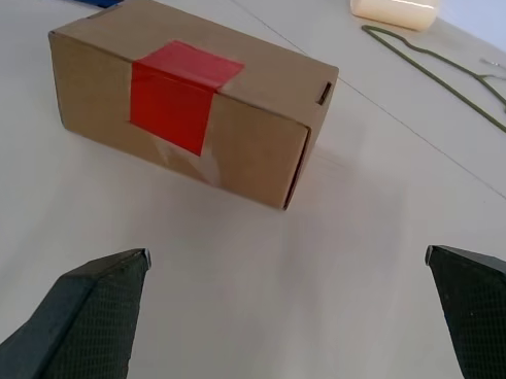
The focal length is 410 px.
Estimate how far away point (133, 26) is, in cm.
23.1
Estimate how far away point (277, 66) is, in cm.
23.6
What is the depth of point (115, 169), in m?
0.240
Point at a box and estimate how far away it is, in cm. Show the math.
Pixel: (215, 104)
Endpoints: (51, 45), (314, 140)
Size in pixels = √((314 − 51)² + (140 − 45)²) = 280 px
Real size ≈ 14.3 cm
Distance = focal length × real size ÷ size in pixels = 410 × 14.3 ÷ 280 = 20.9 cm
